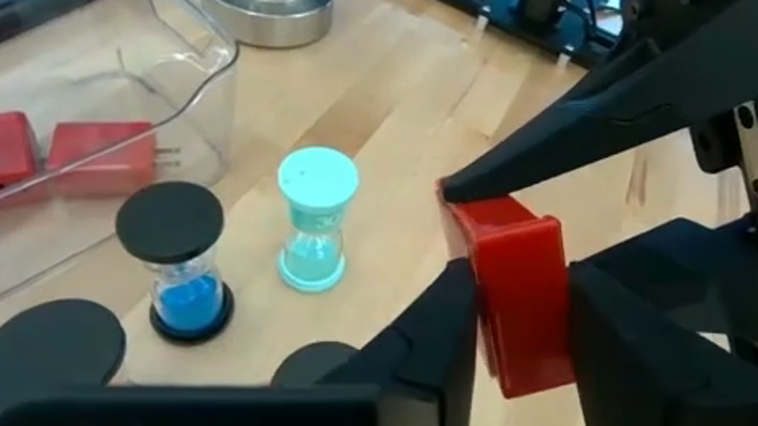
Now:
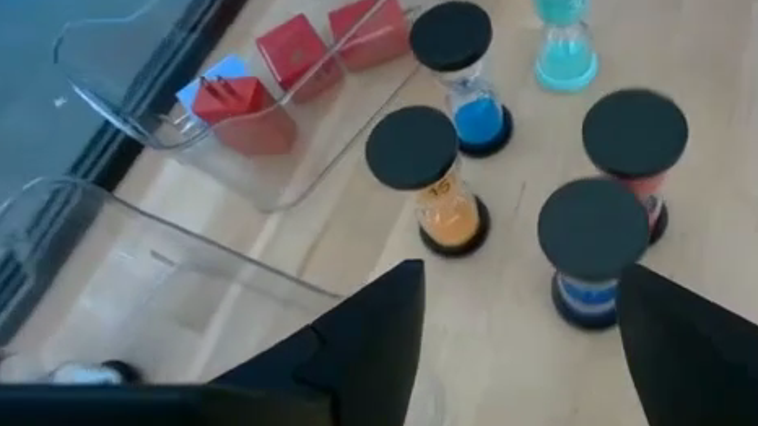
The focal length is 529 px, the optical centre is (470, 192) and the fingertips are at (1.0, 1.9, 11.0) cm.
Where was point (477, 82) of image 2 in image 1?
[194, 268]
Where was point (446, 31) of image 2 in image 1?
[161, 221]
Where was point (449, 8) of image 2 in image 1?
[174, 194]
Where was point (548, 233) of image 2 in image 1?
out of view
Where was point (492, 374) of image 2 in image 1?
out of view
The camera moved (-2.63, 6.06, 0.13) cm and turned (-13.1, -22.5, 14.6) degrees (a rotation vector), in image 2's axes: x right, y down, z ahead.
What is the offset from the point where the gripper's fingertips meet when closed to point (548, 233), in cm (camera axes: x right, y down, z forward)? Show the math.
Same point in image 1: out of view, so can't triangulate
Estimated depth ≈ 22.4 cm
Right of the camera = (x - centre x) * depth / focal length = (548 - 470) * 22.4 / 529 = 3.3 cm
Down from the camera = (y - centre y) * depth / focal length = (233 - 192) * 22.4 / 529 = 1.7 cm
From the fingertips = (right, down, depth) - fingertips = (3.3, 1.7, 22.4) - (1.0, 1.9, 11.0) = (2.3, -0.2, 11.4) cm
If I closed now, would that point be between the fingertips? no
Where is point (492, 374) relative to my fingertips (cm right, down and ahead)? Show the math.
Same point in image 1: out of view, so can't triangulate
Estimated depth ≈ 29.7 cm
Right of the camera = (x - centre x) * depth / focal length = (492 - 470) * 29.7 / 529 = 1.2 cm
Down from the camera = (y - centre y) * depth / focal length = (374 - 192) * 29.7 / 529 = 10.2 cm
From the fingertips = (right, down, depth) - fingertips = (1.2, 10.2, 29.7) - (1.0, 1.9, 11.0) = (0.2, 8.3, 18.7) cm
If I closed now, would that point be between the fingertips? no
